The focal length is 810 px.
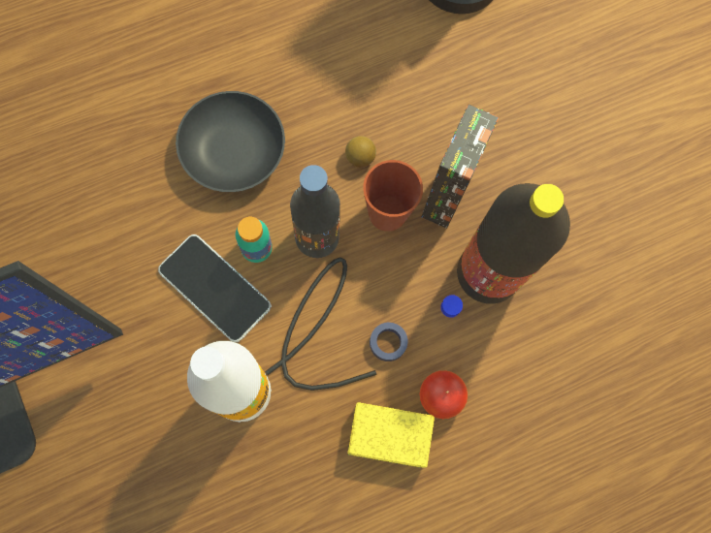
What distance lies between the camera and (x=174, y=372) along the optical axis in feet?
3.454

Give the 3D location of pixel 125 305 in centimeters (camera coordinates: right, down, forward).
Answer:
(-30.3, 5.2, 107.2)

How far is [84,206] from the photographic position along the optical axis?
1.103 metres

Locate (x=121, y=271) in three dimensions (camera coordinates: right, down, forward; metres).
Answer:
(-0.312, 0.007, 1.083)

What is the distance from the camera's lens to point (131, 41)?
1165 millimetres

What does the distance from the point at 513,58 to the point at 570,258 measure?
30.7 cm

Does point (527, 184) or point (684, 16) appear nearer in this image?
point (527, 184)

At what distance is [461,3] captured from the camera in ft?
3.806

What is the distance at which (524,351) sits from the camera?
1073 millimetres

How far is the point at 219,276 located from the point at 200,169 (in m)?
0.153

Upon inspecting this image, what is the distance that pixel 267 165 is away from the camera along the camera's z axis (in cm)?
111.1

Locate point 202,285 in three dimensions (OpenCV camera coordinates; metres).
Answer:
(-0.203, 0.025, 1.073)

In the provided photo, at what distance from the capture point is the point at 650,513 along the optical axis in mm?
1027

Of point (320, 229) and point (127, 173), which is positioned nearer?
point (320, 229)

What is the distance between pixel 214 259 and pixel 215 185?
0.100m

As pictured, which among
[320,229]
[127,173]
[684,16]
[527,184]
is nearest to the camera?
[527,184]

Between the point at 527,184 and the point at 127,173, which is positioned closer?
the point at 527,184

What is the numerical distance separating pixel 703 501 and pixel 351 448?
0.456 metres

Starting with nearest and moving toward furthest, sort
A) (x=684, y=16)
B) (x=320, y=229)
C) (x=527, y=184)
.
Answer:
(x=527, y=184) < (x=320, y=229) < (x=684, y=16)

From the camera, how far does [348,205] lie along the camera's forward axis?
1.114 metres

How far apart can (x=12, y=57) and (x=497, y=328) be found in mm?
780

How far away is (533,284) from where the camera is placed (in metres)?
1.095

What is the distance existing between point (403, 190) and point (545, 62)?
11.98 inches
